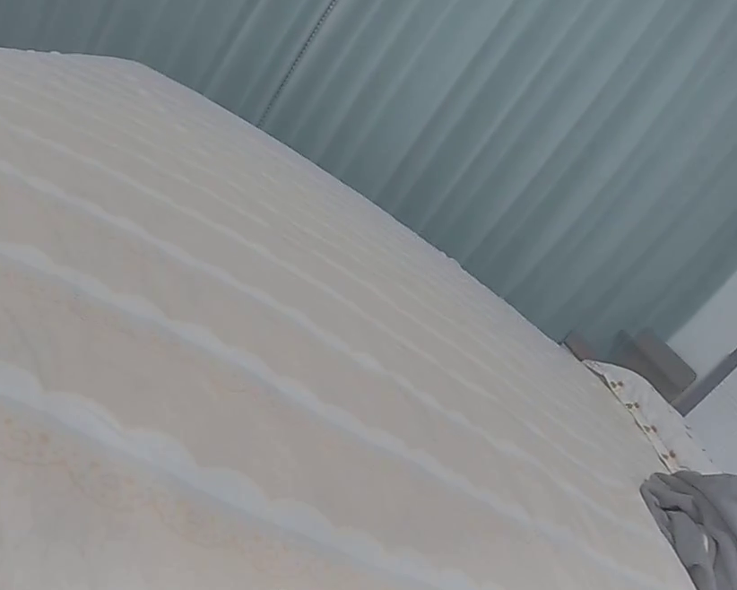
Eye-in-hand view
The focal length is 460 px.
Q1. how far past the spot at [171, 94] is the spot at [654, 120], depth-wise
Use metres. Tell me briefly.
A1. 0.649 m more distance.

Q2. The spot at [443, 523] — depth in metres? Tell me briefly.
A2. The depth is 0.218 m.

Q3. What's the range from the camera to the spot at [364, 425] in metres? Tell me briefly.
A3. Looks like 0.246 m.

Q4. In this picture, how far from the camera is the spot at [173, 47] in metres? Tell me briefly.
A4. I'd estimate 1.255 m.

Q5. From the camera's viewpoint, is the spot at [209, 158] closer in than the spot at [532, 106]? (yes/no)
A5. yes

